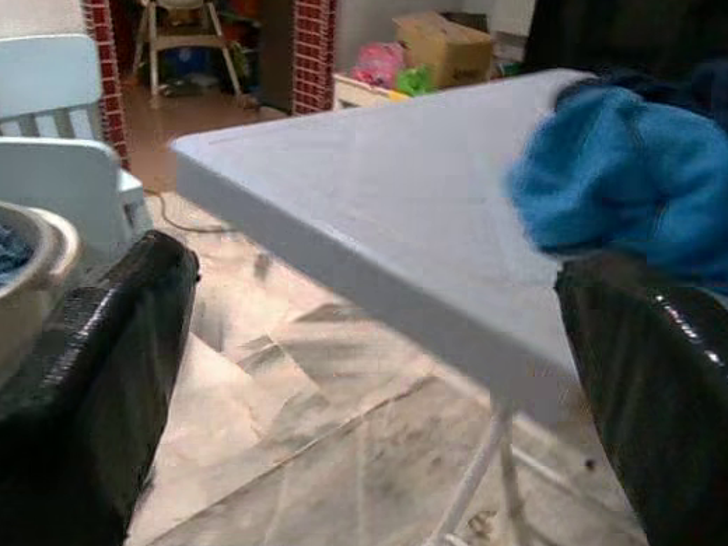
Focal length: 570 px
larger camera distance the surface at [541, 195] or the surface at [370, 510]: the surface at [370, 510]
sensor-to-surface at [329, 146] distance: 0.518 metres
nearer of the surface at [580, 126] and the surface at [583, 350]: the surface at [583, 350]
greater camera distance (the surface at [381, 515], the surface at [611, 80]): the surface at [381, 515]
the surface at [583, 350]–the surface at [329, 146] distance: 0.445 metres
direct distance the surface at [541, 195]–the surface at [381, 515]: 0.821 metres
